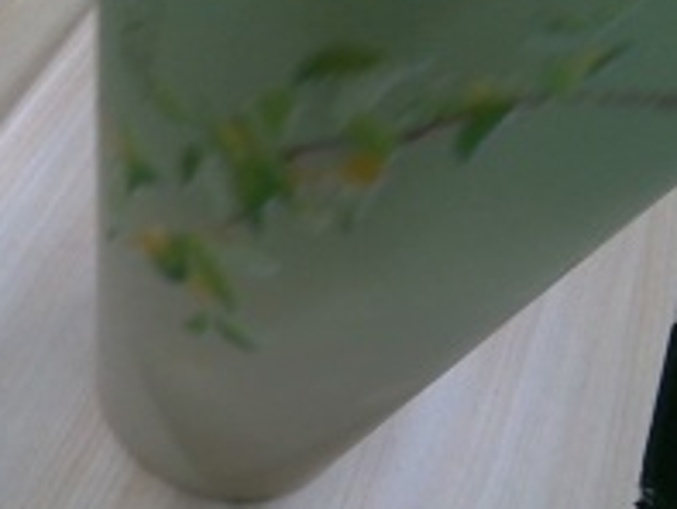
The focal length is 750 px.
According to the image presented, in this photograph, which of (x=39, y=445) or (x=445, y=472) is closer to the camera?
(x=39, y=445)

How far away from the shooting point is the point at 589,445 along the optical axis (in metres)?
0.233

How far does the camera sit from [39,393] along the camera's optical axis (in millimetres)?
195

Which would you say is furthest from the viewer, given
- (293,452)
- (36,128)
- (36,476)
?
(36,128)

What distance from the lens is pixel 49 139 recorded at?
0.770ft

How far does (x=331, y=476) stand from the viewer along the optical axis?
8.14 inches

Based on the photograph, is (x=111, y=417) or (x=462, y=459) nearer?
(x=111, y=417)

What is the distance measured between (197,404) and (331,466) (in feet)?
0.250

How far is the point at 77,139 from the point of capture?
23.8 cm

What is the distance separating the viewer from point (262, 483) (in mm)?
182

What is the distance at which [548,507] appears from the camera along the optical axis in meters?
0.220

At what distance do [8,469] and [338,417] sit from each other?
97 millimetres

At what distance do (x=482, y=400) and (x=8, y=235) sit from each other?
0.151 m

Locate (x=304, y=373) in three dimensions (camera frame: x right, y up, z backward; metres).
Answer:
(-0.006, -0.020, -0.126)

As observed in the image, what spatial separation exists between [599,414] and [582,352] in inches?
0.79

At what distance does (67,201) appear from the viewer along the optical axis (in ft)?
0.740

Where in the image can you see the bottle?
[379, 183]

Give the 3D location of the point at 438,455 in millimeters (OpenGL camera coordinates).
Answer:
(28, -58, -218)
